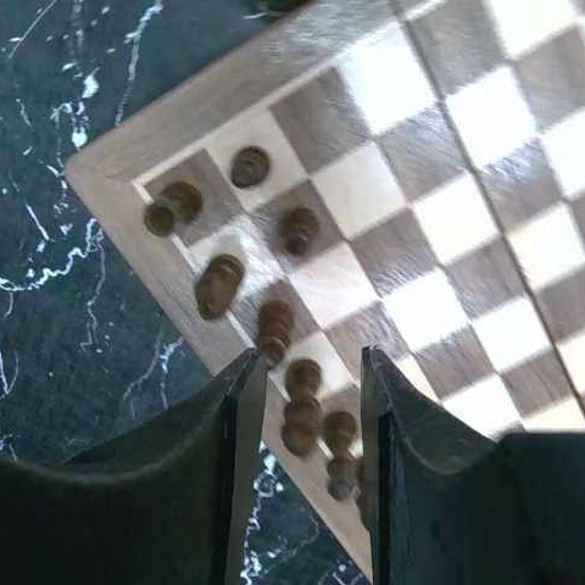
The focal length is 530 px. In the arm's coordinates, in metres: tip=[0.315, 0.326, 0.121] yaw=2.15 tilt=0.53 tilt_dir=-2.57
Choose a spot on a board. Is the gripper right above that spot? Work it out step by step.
Board: at (564, 161)
Where the gripper would land: (316, 273)
Offset right in the picture ≈ 0.102 m
Offset up in the picture ≈ 0.047 m
Picture right, in the arm's axes = (cos(yaw), sin(yaw)) = (cos(2.15), sin(2.15)) = (-0.547, 0.837)
Picture up, in the arm's axes = (-sin(yaw), cos(yaw)) = (-0.837, -0.547)
Move = offset right * picture right + offset up * picture up = 0.102 * (-0.547, 0.837) + 0.047 * (-0.837, -0.547) = (-0.095, 0.060) m
New position = tip + move = (0.315, 0.326) + (-0.095, 0.060) = (0.220, 0.386) m
Length of the move = sqrt((-0.095)^2 + 0.060^2) = 0.112 m
Lined up (within 0.02 m)? 0.112 >= 0.02, so no
